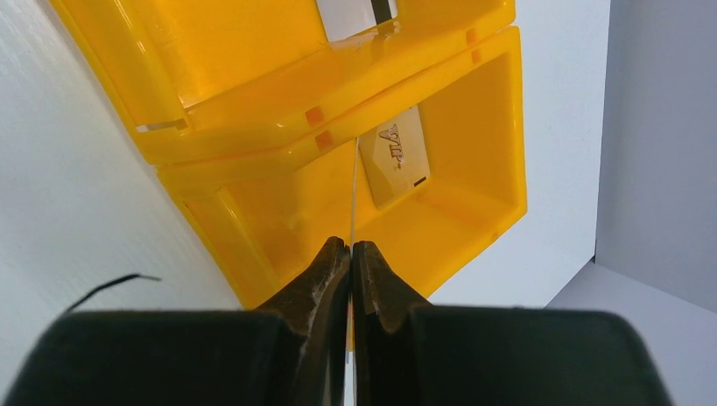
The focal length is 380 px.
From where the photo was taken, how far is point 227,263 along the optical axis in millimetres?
179

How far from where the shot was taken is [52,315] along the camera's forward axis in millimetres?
179

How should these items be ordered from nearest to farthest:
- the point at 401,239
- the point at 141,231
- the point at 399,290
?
the point at 399,290, the point at 141,231, the point at 401,239

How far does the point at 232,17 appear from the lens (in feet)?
0.597

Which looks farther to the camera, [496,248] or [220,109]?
[496,248]

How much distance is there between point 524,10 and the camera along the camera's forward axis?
30.5 centimetres

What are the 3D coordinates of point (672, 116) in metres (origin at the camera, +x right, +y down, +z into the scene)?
(0.351, -0.096, 0.418)

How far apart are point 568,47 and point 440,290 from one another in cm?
26.1

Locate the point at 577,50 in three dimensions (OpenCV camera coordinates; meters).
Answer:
(0.215, -0.150, 0.367)

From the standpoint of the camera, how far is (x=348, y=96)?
148mm

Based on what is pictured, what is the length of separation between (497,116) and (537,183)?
21.3 centimetres

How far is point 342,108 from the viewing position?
148 millimetres

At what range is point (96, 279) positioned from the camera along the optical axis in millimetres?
185

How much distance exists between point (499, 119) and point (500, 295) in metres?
0.273

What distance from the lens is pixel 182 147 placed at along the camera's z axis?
0.147m

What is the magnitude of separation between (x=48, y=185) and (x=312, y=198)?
13.0 cm

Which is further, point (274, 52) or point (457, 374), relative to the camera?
point (274, 52)

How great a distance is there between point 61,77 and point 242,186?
3.57 inches

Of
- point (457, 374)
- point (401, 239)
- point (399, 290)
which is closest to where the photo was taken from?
point (457, 374)

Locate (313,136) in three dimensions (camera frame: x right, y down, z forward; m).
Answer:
(-0.017, -0.025, 0.143)

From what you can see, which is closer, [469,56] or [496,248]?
[469,56]

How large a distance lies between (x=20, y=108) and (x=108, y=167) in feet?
0.125

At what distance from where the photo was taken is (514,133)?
21.9 cm
